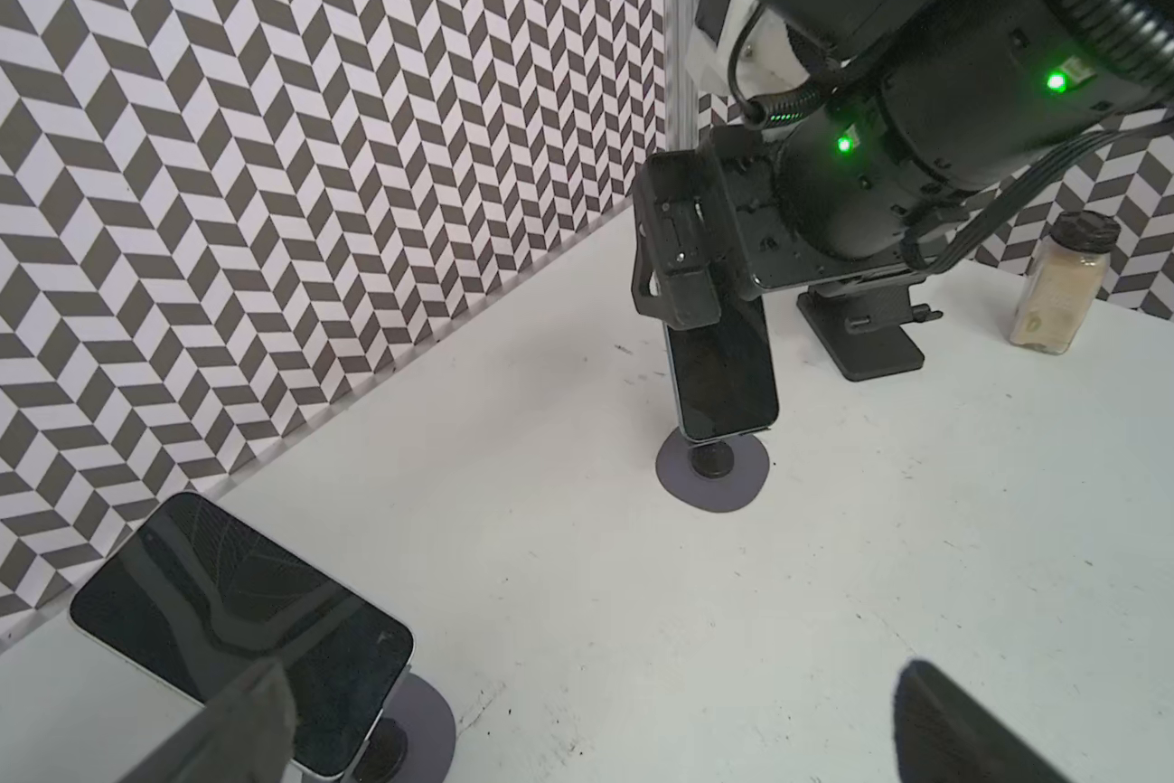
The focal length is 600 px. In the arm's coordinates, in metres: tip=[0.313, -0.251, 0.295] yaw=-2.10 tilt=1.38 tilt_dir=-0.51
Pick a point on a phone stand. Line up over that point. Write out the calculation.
Phone stand: pixel (715, 476)
Spot straight below the gripper: below the image
Error right in the image ≈ 0.072 m
Error up in the image ≈ 0.263 m
Image right, in the arm's axes = (cos(yaw), sin(yaw)) = (cos(-2.10), sin(-2.10)) = (-0.505, -0.863)
Image up, in the arm's axes = (-sin(yaw), cos(yaw)) = (0.863, -0.505)
Move = error right × image right + error up × image up = 0.072 × (-0.505, -0.863) + 0.263 × (0.863, -0.505) = (0.191, -0.195) m
Goal = tip + move = (0.313, -0.251) + (0.191, -0.195) = (0.504, -0.446) m
Distance to move = √(0.191² + (-0.195)²) = 0.273 m
Lined up before moving (within 0.02 m)? 0.273 ≥ 0.02, so no
